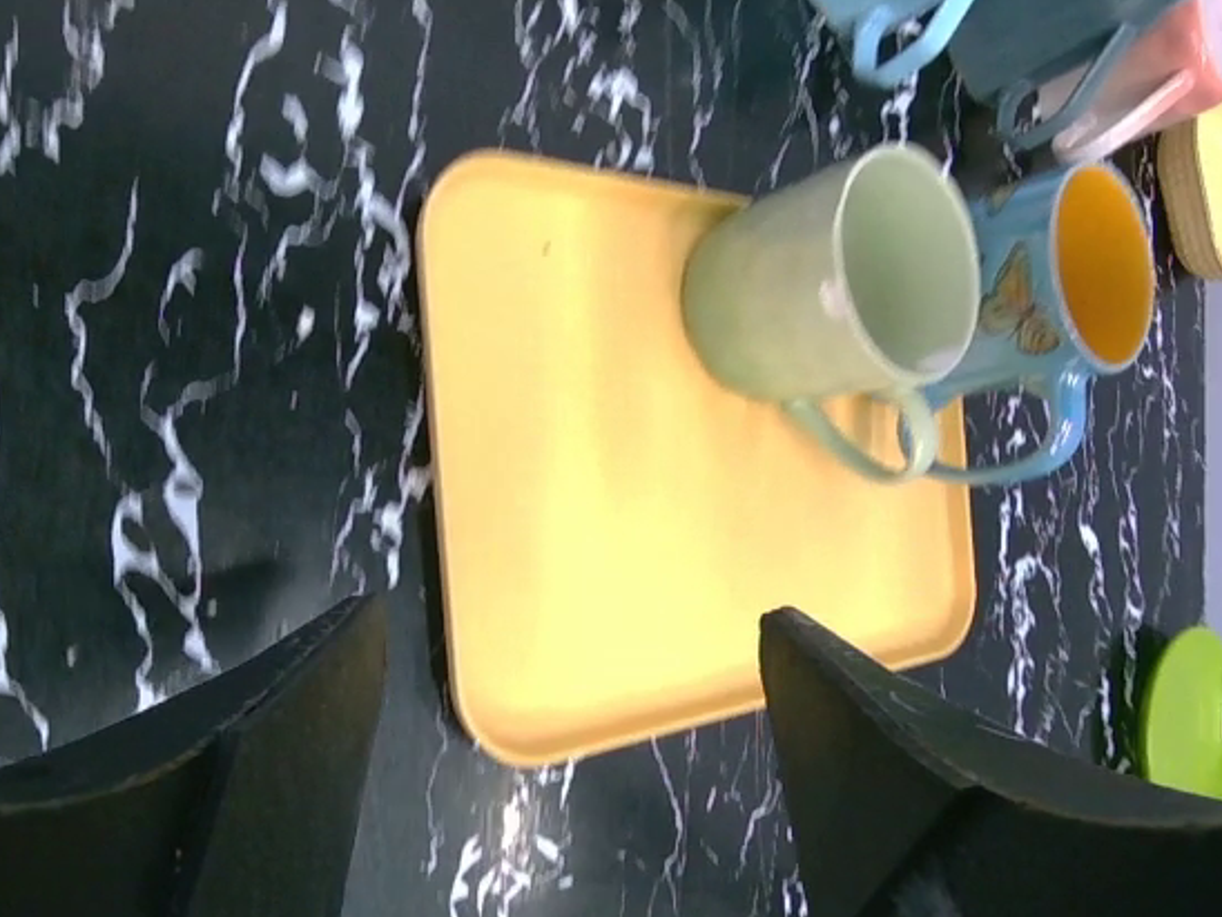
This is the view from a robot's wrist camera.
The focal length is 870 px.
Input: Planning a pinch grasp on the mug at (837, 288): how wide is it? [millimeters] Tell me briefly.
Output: 116 millimeters wide.
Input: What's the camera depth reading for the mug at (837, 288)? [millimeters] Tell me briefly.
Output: Its depth is about 299 millimeters.
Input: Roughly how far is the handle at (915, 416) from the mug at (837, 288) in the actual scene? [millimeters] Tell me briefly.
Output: Looks like 68 millimeters.
